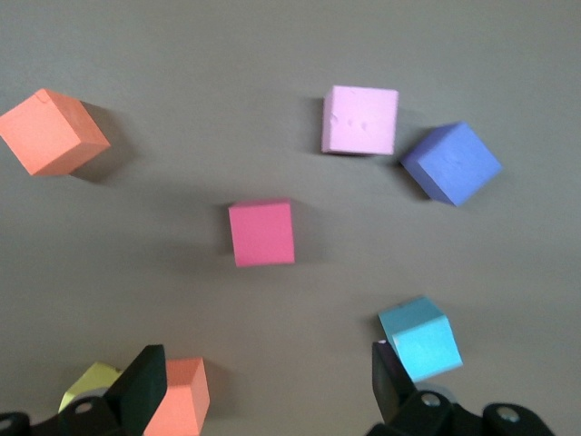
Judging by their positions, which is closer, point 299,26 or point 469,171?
point 469,171

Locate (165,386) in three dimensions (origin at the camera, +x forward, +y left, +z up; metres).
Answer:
(0.147, 0.053, -0.070)

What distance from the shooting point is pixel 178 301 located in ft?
1.370

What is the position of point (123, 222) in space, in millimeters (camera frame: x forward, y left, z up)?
(403, 195, -4)

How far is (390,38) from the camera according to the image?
1.230ft

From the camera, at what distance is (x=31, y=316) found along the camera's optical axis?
419mm

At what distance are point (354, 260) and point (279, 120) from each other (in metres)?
0.181

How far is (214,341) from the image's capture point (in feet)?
1.396

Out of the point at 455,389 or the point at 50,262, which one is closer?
the point at 50,262

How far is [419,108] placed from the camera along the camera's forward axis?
0.386 meters

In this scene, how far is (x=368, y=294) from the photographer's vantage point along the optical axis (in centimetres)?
41.8

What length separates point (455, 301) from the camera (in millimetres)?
420

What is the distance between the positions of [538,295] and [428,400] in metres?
0.409

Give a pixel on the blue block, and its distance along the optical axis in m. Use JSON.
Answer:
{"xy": [418, 338], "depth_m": 0.365}

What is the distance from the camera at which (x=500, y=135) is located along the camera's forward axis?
391 millimetres

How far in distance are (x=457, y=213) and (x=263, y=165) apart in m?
0.230

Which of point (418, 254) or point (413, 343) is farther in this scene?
point (418, 254)

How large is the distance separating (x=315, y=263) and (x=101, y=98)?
0.988 feet
